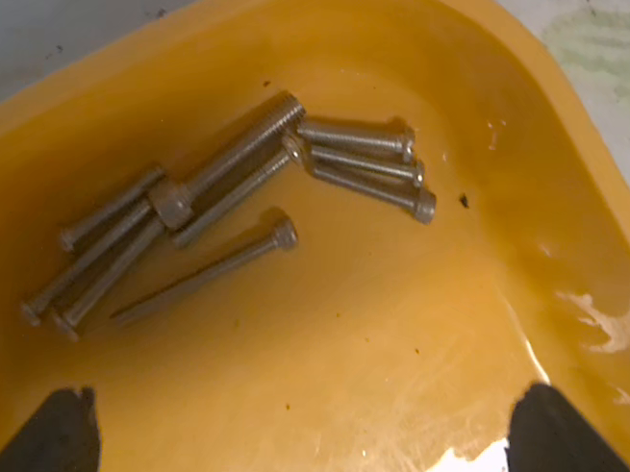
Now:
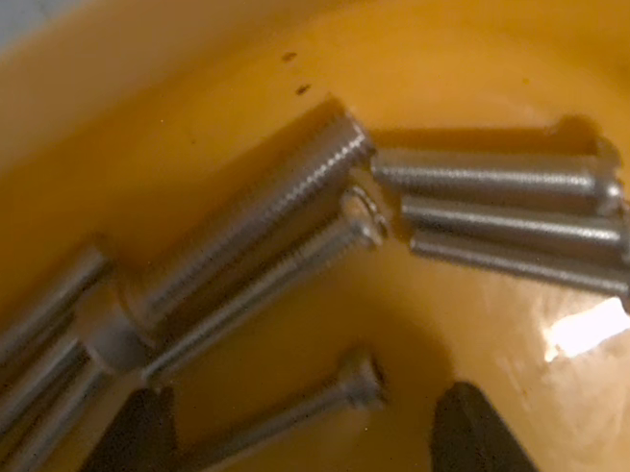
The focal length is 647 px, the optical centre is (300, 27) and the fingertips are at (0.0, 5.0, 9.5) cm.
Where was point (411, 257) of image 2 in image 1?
[313, 179]
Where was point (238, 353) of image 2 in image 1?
[225, 224]
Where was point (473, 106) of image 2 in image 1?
[348, 94]
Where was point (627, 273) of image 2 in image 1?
[413, 196]
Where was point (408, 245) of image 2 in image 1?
[312, 172]
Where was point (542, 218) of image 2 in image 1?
[377, 163]
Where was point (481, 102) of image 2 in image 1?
[354, 101]
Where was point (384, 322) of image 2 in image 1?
[299, 213]
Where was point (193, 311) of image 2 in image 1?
[211, 198]
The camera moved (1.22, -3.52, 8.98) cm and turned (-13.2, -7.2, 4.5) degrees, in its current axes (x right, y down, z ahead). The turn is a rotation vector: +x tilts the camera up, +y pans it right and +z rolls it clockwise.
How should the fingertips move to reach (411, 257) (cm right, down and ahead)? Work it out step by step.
In image 1: (313, 179)
Lens distortion: small
With the camera's turn undone = (313, 179) rotated by (13.2, 7.2, -4.5) degrees = (400, 23)
Parallax in y = 23 - 257 = -234 px
Pixels from centre = 23 - 27 = -4 px
Depth = (focal length × move down - pixels from centre × move ahead) / parallax = (647 × (-3.52) - (-4) × 8.98) / (-234) = (-2277.44 - (-35.92)) / (-234) = -2241.52 / (-234) = 9.6 cm
Right of the camera ≈ 1.6 cm
Down from the camera ≈ 3.2 cm
From the fingertips = (right, down, depth) - fingertips = (1.6, 3.2, 9.6) - (0.0, 5.0, 9.5) = (1.6, -1.8, 0.1) cm
Between the fingers? maybe
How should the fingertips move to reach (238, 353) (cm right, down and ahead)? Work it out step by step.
In image 1: (225, 224)
Lens distortion: small
With the camera's turn undone = (225, 224) rotated by (13.2, 7.2, -4.5) degrees = (318, 70)
Parallax in y = 70 - 353 = -283 px
Pixels from centre = 70 - 27 = 43 px
Depth = (focal length × move down - pixels from centre × move ahead) / parallax = (647 × (-3.52) - 43 × 8.98) / (-283) = (-2277.44 - 386.14) / (-283) = -2663.58 / (-283) = 9.4 cm
Right of the camera ≈ -0.9 cm
Down from the camera ≈ 4.4 cm
From the fingertips = (right, down, depth) - fingertips = (-0.9, 4.4, 9.4) - (0.0, 5.0, 9.5) = (-0.9, -0.6, -0.1) cm
Between the fingers? yes
